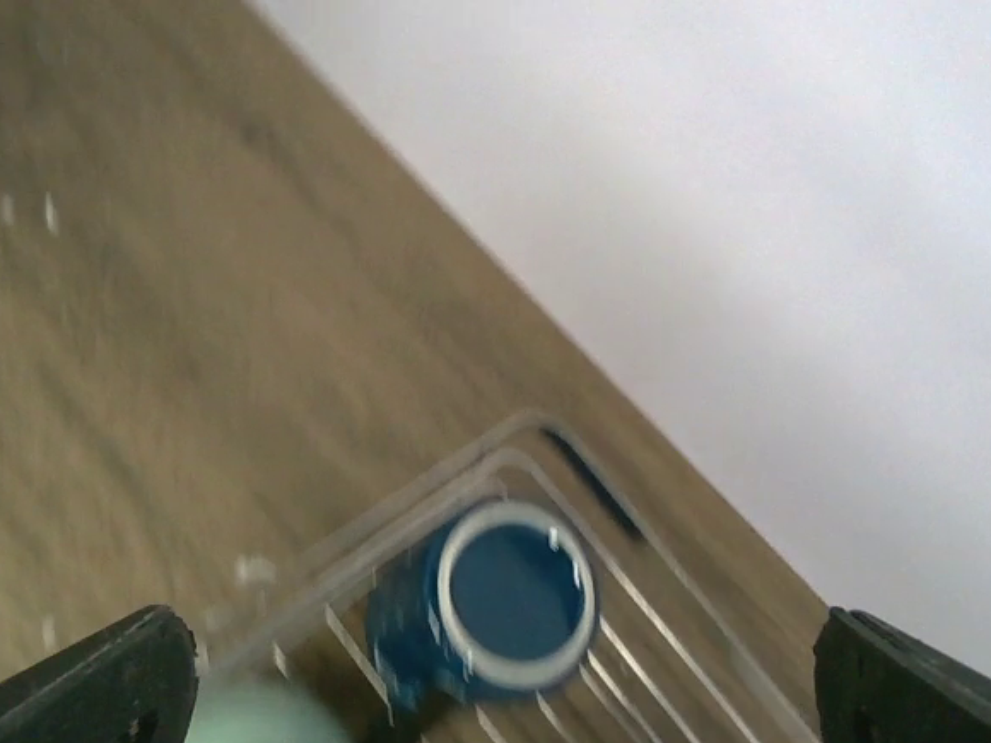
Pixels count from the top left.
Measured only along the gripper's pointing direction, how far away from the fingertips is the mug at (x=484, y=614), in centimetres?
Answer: Still 13.1cm.
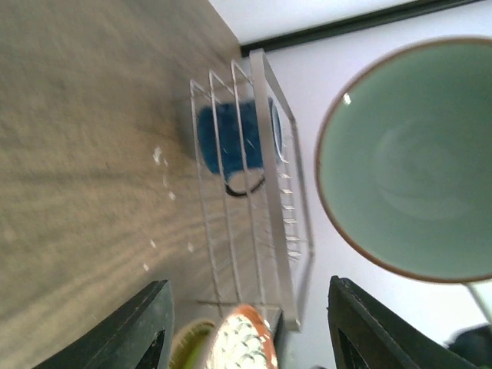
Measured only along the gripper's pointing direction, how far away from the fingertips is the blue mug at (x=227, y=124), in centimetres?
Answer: Still 26.0cm.
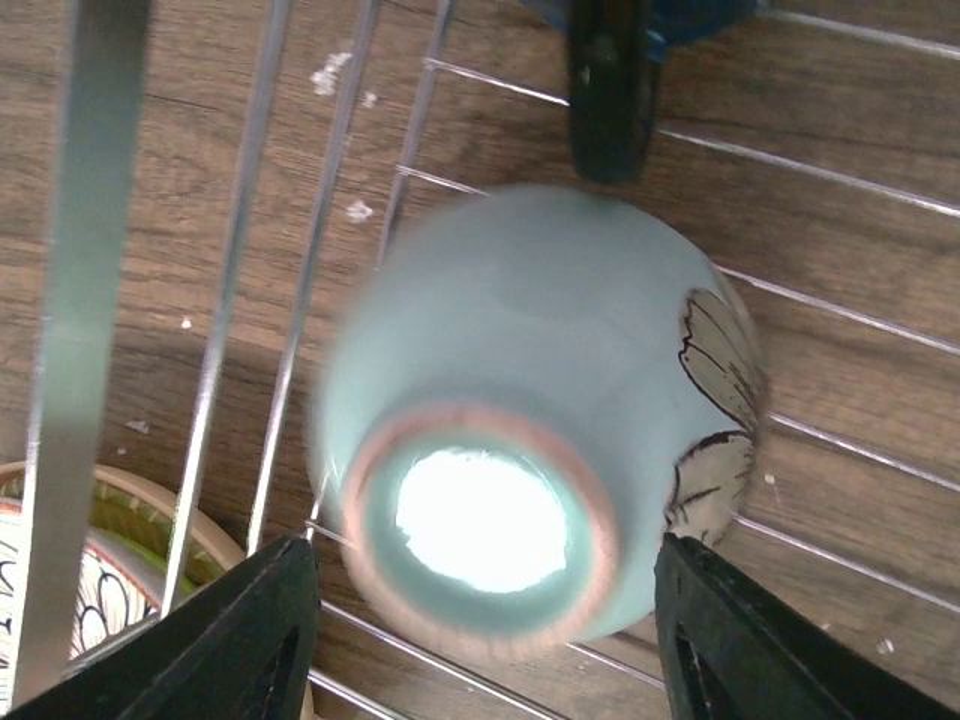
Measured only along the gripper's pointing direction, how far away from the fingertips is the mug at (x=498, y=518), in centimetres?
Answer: Still 1.0cm.
